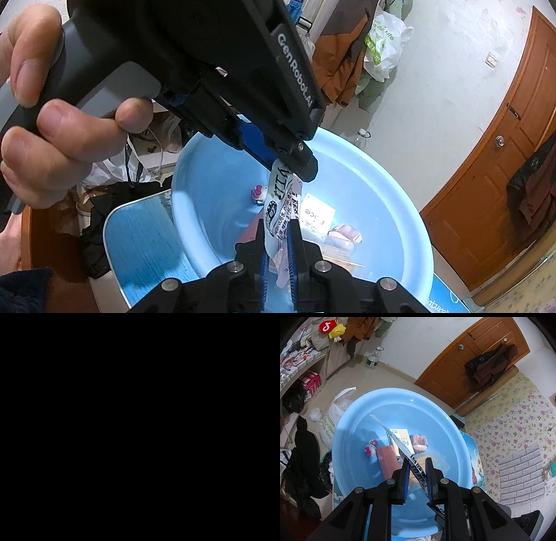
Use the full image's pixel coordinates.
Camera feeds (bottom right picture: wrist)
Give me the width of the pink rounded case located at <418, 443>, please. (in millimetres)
31 millimetres
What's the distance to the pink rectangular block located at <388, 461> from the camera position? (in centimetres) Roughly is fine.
16 centimetres
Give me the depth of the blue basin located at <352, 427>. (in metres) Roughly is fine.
0.13 metres
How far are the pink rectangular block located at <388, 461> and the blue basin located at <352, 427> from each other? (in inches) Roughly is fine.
3 inches
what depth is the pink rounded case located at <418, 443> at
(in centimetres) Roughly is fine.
20 centimetres
